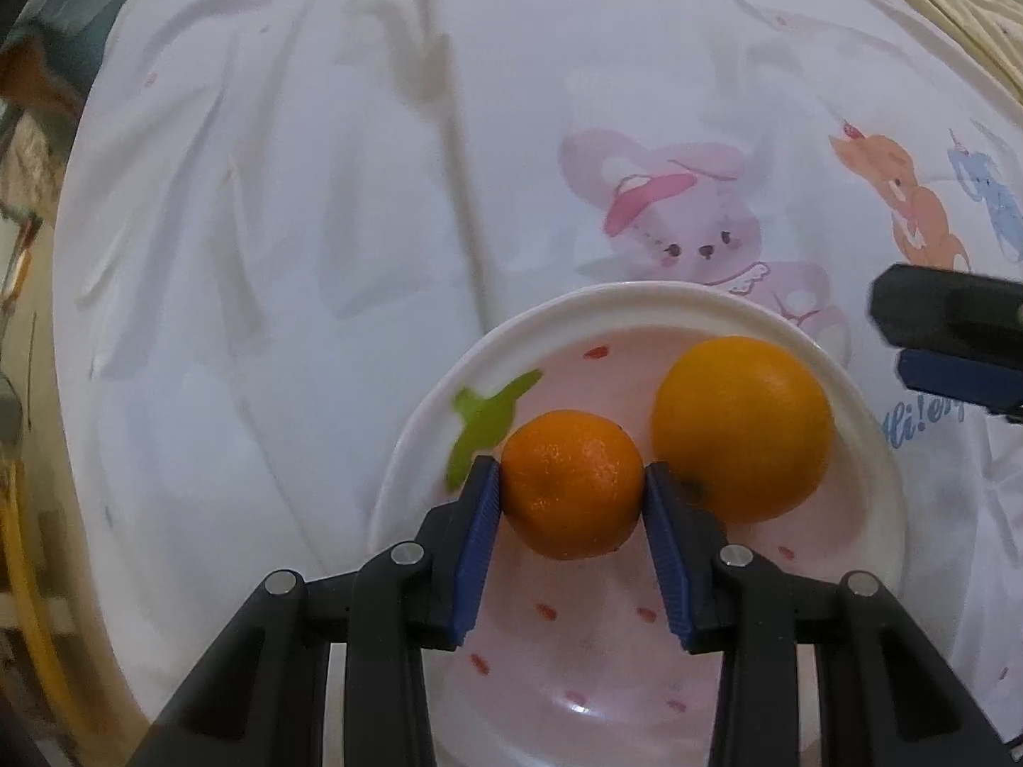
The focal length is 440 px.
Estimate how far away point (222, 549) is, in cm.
10.9
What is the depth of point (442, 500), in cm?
13.2
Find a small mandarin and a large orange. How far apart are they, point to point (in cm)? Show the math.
Small mandarin: at (573, 483), depth ≈ 10.6 cm
Large orange: at (741, 429), depth ≈ 11.9 cm
Gap across the image ≈ 5.0 cm
Depth gap = 11.9 − 10.6 = 1.3 cm
Distance = √(gap across the image² + depth gap²) = √(5.0² + 1.3²) = 5.2 cm
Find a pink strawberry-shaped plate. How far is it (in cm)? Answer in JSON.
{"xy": [873, 475], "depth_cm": 14.5}
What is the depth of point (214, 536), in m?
0.11
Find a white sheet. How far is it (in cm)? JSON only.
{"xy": [355, 227], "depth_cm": 16.0}
